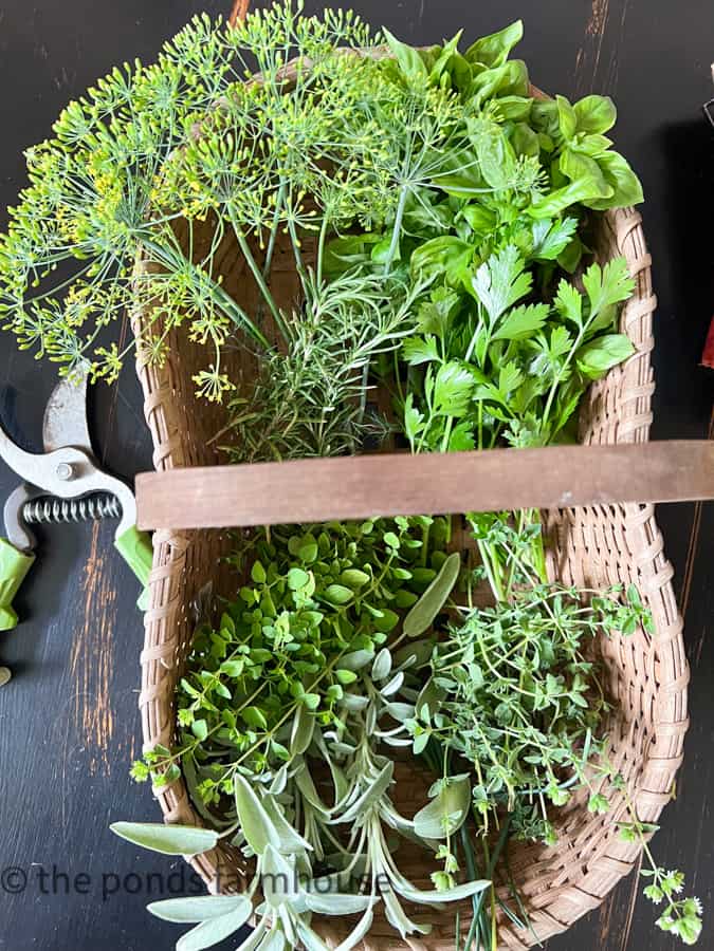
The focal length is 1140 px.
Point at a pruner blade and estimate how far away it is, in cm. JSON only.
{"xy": [67, 415], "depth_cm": 65.9}
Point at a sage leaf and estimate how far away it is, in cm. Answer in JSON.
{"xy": [167, 837], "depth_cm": 51.8}
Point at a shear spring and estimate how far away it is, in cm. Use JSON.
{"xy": [71, 509], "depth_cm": 64.6}
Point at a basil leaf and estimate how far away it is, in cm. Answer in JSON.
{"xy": [496, 45], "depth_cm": 57.9}
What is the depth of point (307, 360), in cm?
57.2
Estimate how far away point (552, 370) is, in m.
0.574
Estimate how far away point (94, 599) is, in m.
0.669
